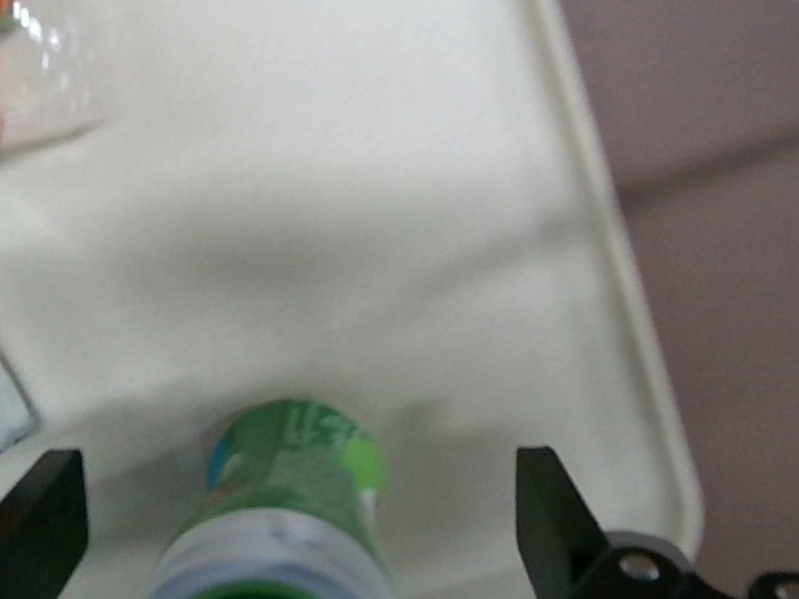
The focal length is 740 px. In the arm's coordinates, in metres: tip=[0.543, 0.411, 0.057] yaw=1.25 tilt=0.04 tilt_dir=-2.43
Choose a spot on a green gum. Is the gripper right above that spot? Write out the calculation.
Green gum: at (281, 557)
Going straight down, the gripper lands at: (307, 455)
Error right in the image ≈ -0.002 m
Error up in the image ≈ -0.004 m
Image right, in the arm's axes = (cos(yaw), sin(yaw)) = (cos(1.25), sin(1.25)) = (0.315, 0.949)
Image up, in the arm's axes = (-sin(yaw), cos(yaw)) = (-0.949, 0.315)
Move = error right × image right + error up × image up = -0.002 × (0.315, 0.949) + (-0.004) × (-0.949, 0.315) = (0.003, -0.003) m
Goal = tip + move = (0.543, 0.411) + (0.003, -0.003) = (0.546, 0.408) m
Distance to move = √(0.003² + (-0.003)²) = 0.004 m
Lined up (within 0.02 m)? 0.004 < 0.02, so yes
